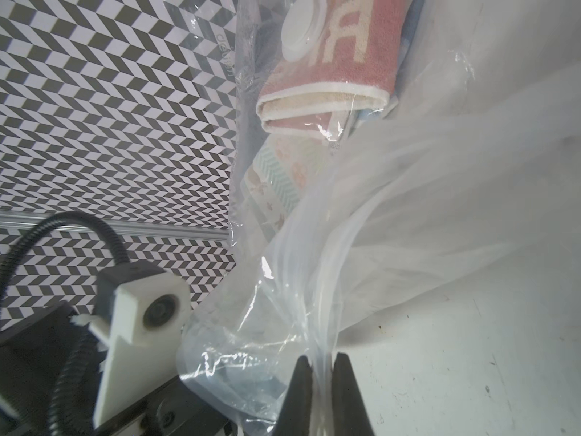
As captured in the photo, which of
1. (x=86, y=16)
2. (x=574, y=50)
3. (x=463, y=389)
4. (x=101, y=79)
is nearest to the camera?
(x=574, y=50)

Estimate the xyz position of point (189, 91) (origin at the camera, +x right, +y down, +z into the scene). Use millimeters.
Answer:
(-182, -212, 442)

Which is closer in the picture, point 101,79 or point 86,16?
point 86,16

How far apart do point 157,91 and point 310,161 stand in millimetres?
357

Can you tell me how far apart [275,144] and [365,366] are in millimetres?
221

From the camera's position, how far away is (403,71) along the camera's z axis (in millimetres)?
173

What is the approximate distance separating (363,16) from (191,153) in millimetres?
488

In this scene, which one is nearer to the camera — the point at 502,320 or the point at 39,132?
the point at 502,320

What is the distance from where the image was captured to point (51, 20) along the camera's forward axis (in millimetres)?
330

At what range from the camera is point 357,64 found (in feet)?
0.553

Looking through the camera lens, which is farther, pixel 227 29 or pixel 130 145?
pixel 130 145

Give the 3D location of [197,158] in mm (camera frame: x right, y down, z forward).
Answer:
(-221, -132, 587)

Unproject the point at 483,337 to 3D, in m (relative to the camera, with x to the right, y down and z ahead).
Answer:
(0.108, 0.062, 0.134)

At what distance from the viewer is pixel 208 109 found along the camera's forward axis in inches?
18.85

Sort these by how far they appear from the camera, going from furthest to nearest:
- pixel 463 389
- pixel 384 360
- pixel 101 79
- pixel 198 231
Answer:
pixel 198 231 → pixel 101 79 → pixel 384 360 → pixel 463 389

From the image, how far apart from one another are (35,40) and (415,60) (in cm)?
49.2

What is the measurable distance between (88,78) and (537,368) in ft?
1.935

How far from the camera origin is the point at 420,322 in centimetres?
16.9

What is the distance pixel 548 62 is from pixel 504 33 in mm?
25

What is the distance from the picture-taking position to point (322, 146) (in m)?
0.230

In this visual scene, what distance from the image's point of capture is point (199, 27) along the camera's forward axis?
0.361 meters

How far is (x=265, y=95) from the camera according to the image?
0.776ft

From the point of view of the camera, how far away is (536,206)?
12.1 centimetres
